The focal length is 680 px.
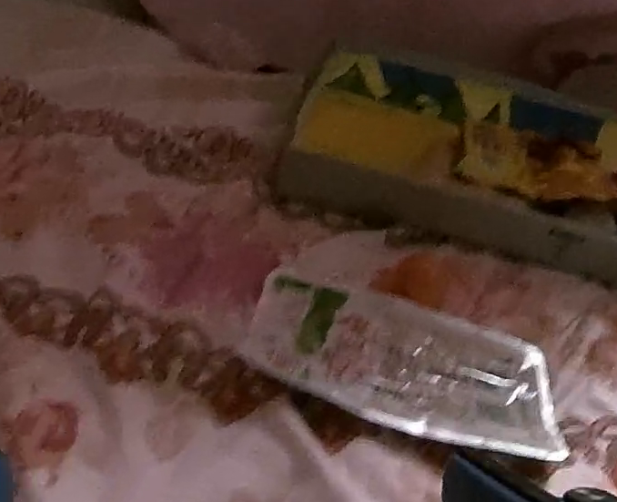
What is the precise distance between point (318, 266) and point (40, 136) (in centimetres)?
20.1

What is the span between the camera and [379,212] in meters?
0.416

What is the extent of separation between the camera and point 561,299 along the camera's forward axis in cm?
39.2

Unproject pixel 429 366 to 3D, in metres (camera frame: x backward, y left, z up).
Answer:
(-0.327, -0.061, -0.056)

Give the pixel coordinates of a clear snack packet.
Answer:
(403, 360)

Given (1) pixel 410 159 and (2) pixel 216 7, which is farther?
(2) pixel 216 7

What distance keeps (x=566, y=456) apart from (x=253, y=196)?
23.5 centimetres

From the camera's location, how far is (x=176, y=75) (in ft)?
1.653

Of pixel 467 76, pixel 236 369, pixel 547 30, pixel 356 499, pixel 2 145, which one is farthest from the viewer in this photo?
pixel 547 30

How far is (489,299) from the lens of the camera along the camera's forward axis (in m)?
0.383

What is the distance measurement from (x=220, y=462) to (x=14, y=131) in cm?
27.7

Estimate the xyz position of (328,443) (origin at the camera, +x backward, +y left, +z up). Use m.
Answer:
(-0.271, -0.009, -0.079)

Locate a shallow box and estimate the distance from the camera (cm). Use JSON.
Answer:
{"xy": [511, 214], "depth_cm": 39.8}

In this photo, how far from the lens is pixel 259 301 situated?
1.109 ft

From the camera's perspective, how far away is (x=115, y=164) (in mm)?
404

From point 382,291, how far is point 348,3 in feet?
1.482

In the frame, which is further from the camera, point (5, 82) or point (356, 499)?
point (5, 82)

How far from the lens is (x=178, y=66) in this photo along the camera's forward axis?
0.530 metres

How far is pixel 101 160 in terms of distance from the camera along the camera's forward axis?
40.3 cm
